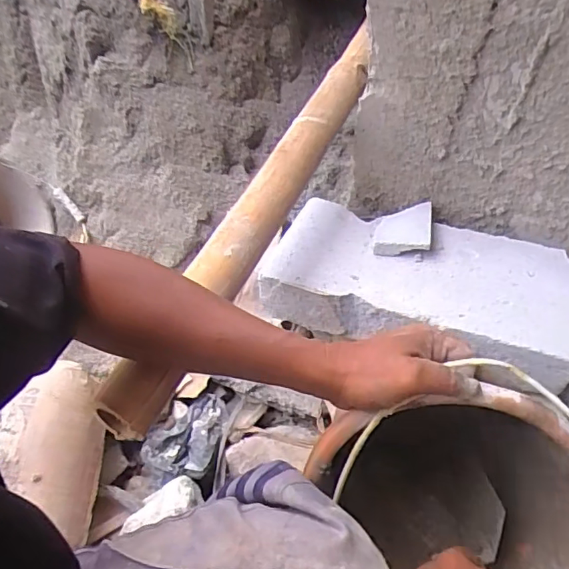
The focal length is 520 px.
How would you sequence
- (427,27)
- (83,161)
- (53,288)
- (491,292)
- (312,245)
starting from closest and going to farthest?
(53,288) < (427,27) < (491,292) < (312,245) < (83,161)

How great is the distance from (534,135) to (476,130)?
6.5cm

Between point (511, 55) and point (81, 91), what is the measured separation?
0.597 m

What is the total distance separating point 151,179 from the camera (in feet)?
2.622

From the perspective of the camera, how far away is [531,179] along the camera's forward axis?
25.60 inches

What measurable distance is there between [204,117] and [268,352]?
0.522 m

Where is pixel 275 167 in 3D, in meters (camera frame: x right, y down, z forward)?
(-0.010, -0.134, 0.597)

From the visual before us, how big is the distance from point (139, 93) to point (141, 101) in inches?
0.48

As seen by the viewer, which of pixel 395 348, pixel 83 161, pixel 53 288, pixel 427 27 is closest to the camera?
pixel 53 288

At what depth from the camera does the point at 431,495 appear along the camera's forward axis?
0.592 metres

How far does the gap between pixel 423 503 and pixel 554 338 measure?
0.236 metres

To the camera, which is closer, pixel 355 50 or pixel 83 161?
pixel 355 50

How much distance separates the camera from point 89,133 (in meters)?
0.808

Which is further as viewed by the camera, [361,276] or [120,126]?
[120,126]

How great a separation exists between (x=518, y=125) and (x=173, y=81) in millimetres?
487

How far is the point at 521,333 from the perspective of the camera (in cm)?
59.0

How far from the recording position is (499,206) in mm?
699

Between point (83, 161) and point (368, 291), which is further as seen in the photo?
point (83, 161)

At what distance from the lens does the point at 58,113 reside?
2.889ft

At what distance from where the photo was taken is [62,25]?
0.762 meters

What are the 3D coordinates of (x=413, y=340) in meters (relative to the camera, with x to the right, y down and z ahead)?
(0.099, 0.043, 0.401)

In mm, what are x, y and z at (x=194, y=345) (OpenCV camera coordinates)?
(-71, 48, 408)

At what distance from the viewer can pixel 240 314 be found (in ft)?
1.368
